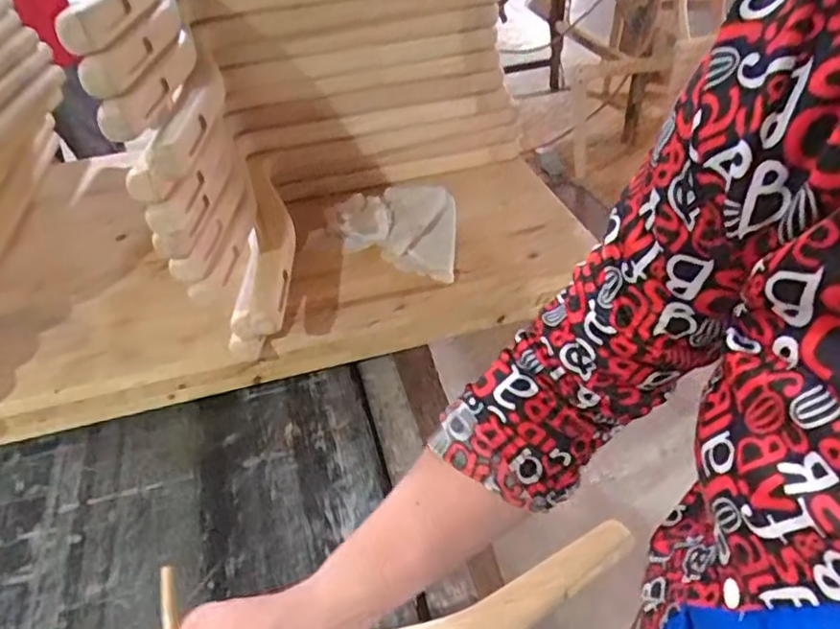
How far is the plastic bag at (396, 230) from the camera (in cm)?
92.8
